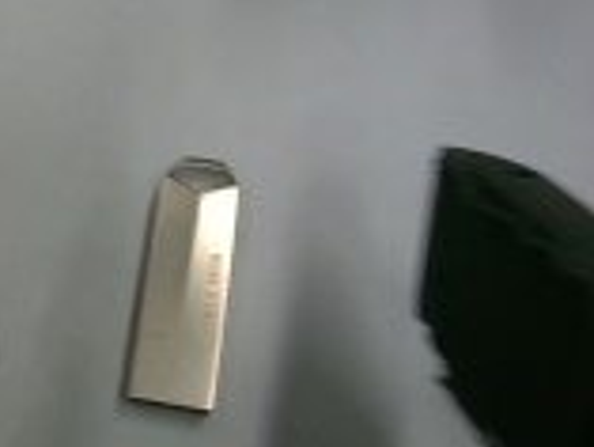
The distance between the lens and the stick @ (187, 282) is 12.4 cm.
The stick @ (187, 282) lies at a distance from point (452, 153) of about 4.5 cm.
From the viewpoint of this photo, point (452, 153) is 10.0 cm away.
